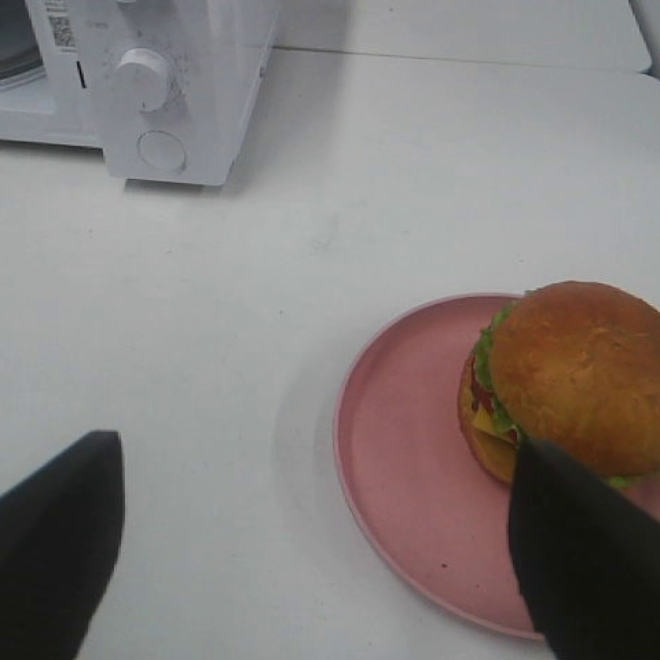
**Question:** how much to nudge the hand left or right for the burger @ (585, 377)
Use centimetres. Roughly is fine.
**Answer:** 12 centimetres right

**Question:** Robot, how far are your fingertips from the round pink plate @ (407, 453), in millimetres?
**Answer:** 287 millimetres

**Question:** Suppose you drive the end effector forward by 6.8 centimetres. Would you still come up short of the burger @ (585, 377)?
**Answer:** yes

